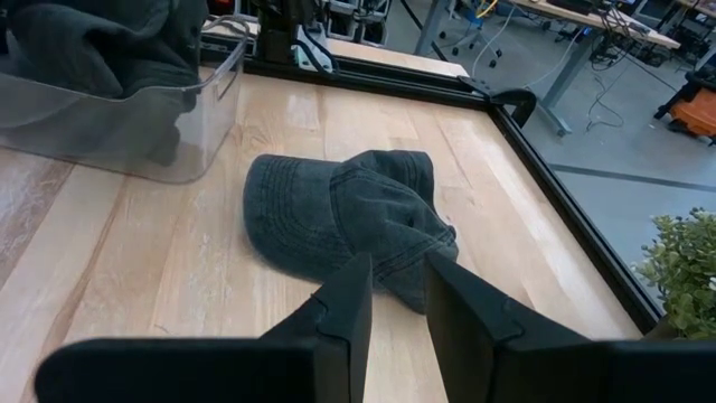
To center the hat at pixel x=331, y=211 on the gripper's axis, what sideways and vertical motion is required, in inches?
Move 1.4 in left and 2.3 in down.
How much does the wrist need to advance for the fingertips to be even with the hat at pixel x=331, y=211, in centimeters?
19.3 cm or so.
